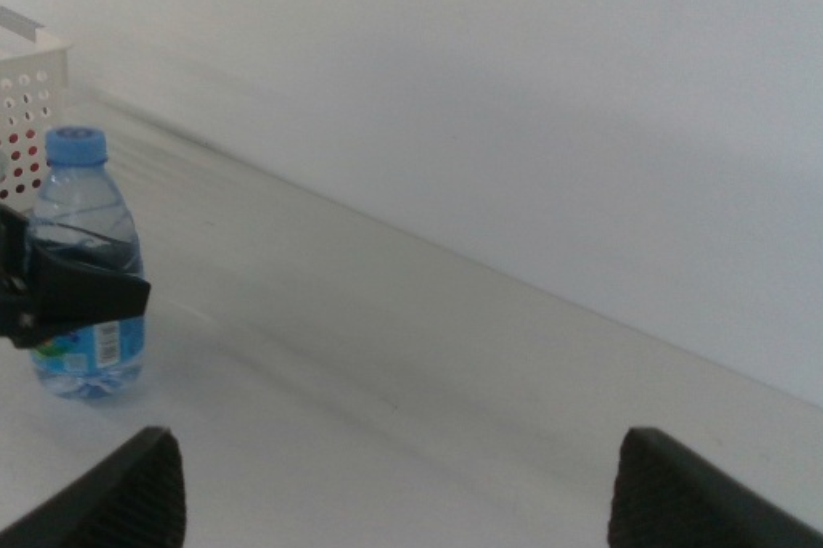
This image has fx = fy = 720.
**Question:** Checking alignment with the bottle: does the arm go left or right?
**Answer:** Left

**Question:** What advance is still needed to bring the fingertips level with the bottle in centimeters?
**Answer:** About 29.4 cm

